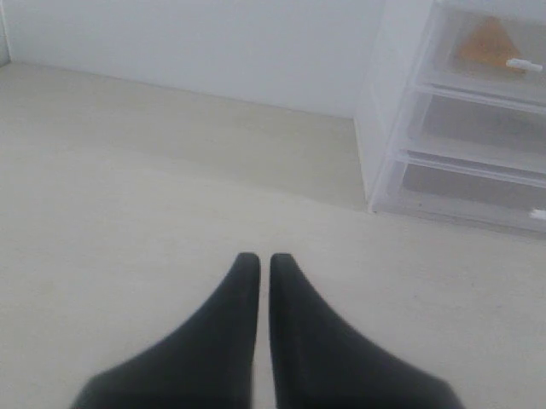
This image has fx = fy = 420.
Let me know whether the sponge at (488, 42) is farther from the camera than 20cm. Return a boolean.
true
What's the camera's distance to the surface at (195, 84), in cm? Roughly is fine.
70cm
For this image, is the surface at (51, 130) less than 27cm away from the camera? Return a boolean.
false
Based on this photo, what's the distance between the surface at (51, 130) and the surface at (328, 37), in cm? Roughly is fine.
41cm
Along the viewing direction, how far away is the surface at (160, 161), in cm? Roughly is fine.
51cm
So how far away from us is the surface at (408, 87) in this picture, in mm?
417mm
